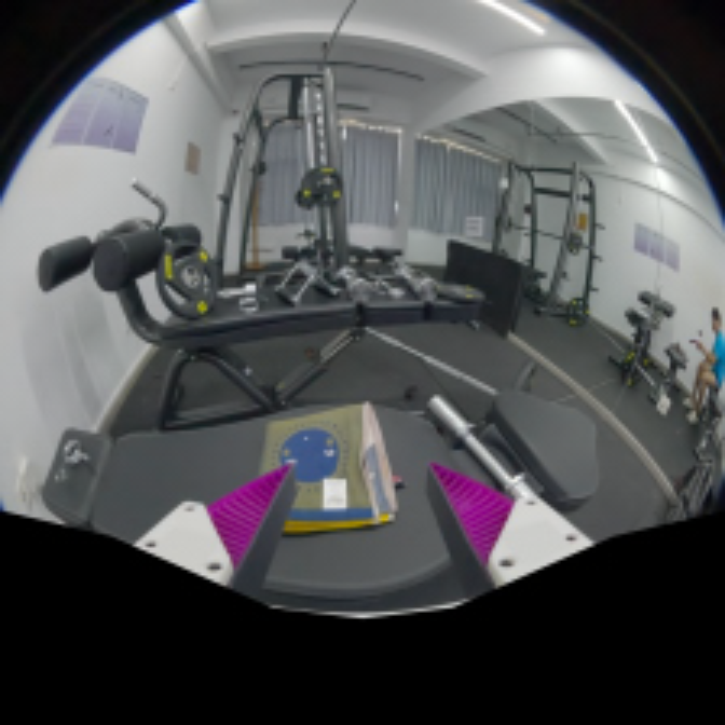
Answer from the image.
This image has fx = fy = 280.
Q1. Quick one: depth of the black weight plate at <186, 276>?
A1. 72.4 centimetres

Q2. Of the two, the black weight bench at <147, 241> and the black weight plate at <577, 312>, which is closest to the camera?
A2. The black weight bench

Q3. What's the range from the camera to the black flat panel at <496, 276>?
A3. 234.7 centimetres

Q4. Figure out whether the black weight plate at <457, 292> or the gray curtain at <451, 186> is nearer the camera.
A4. The black weight plate

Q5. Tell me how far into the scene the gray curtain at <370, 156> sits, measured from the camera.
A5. 377.5 centimetres

